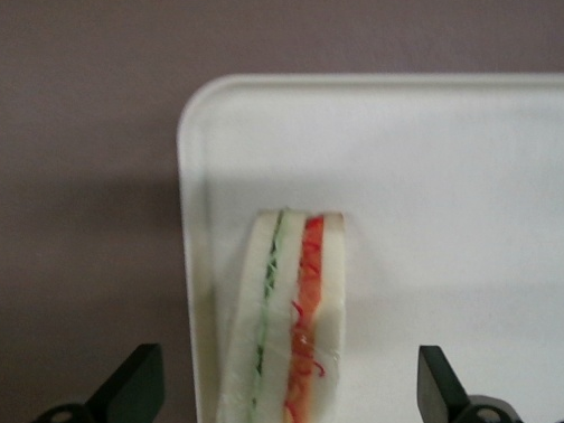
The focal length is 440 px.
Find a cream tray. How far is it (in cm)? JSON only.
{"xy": [503, 219], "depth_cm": 25.0}
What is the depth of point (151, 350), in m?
0.141
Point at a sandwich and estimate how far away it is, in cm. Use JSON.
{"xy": [284, 342], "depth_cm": 19.0}
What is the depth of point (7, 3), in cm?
22.5
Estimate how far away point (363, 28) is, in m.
0.231
